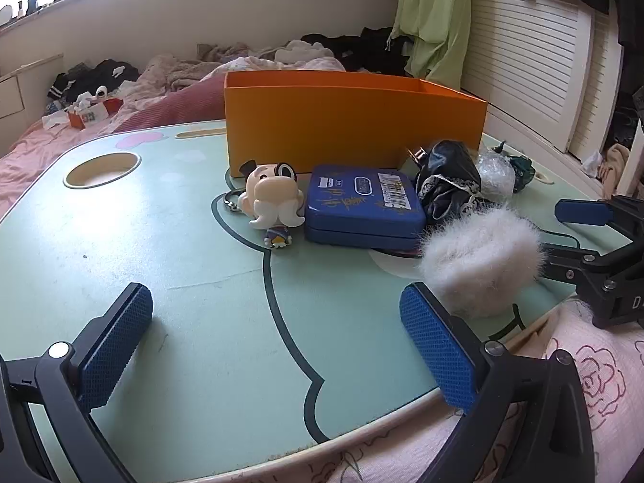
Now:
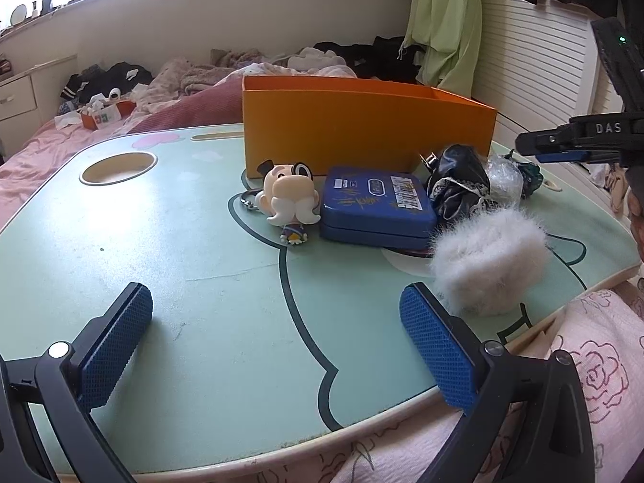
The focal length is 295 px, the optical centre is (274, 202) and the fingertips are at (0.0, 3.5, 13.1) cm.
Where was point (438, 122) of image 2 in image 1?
[427, 116]
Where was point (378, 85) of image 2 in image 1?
[364, 79]
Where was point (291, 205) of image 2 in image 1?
[273, 208]
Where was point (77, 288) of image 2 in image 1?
[61, 299]
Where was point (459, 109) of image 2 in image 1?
[448, 103]
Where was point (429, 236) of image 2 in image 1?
[417, 237]
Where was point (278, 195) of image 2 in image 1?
[260, 198]
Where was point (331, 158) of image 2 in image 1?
[316, 156]
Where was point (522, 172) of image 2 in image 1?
[513, 166]
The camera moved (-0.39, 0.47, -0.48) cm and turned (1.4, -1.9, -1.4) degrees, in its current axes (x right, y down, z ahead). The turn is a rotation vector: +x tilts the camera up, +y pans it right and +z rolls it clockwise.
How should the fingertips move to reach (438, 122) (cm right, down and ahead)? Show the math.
Same point in image 1: (427, 116)
Lens distortion: too large to triangulate
Depth by eye ≈ 20.4 cm
Right of the camera ≈ 13.2 cm
Down from the camera ≈ -6.4 cm
Offset = (right, down, depth) - fingertips = (13.2, -6.4, 20.4) - (0.0, 3.5, 13.1) = (13.2, -9.9, 7.3) cm
Between the fingers? no
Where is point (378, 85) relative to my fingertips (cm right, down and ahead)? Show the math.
Same point in image 1: (364, 79)
Lens distortion: too large to triangulate
Depth by eye ≈ 29.9 cm
Right of the camera ≈ 11.7 cm
Down from the camera ≈ -13.1 cm
Offset = (right, down, depth) - fingertips = (11.7, -13.1, 29.9) - (0.0, 3.5, 13.1) = (11.7, -16.6, 16.8) cm
Between the fingers? no
